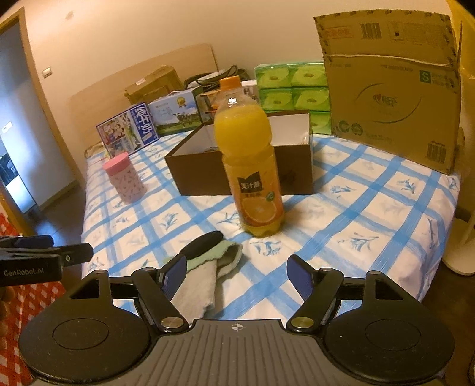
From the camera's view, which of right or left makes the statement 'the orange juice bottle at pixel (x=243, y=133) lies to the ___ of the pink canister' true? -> right
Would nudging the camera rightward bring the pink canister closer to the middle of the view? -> no
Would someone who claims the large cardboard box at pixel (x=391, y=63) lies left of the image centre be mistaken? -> yes
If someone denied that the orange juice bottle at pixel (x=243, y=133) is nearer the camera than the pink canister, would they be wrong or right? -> wrong
